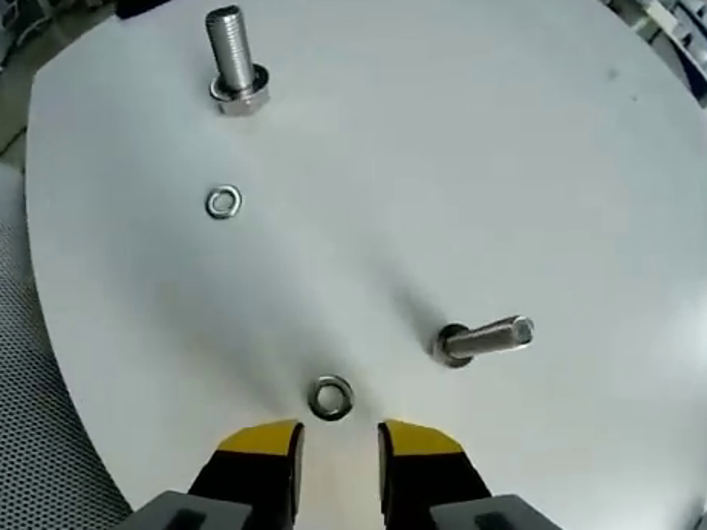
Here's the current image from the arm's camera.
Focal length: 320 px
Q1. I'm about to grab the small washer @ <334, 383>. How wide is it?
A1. Around 0.018 m across.

